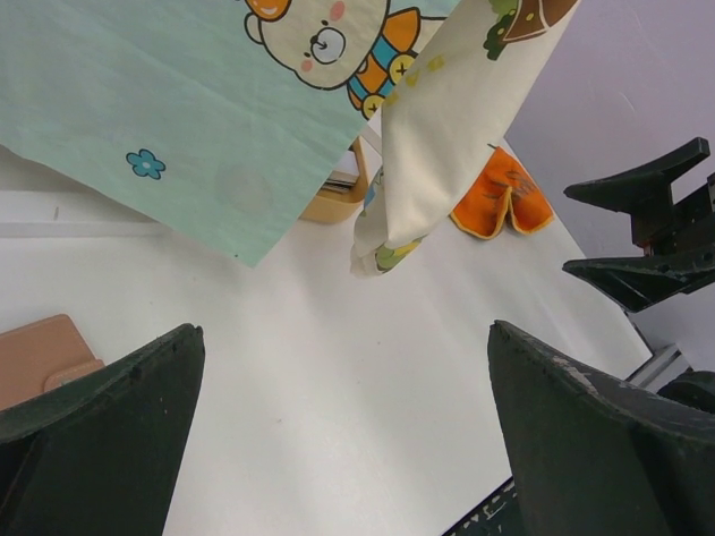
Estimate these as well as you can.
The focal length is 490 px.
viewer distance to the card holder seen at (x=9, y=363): 11.8 inches
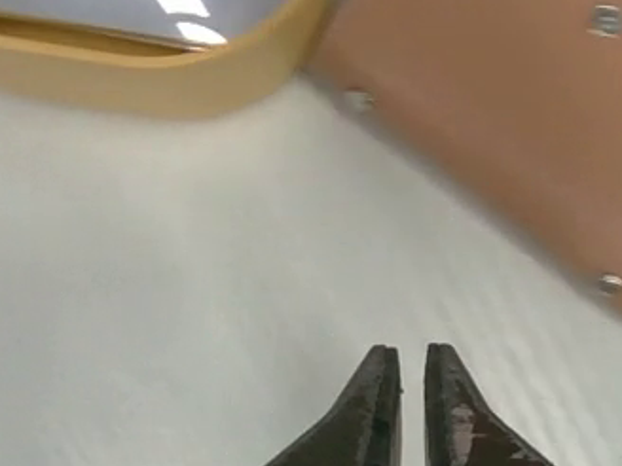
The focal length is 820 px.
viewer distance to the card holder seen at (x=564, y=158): 7.4 inches
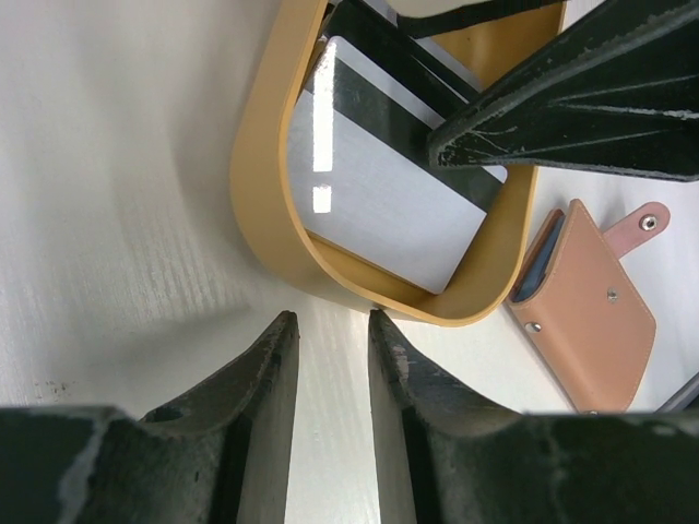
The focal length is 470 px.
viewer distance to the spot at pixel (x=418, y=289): 6.7 inches
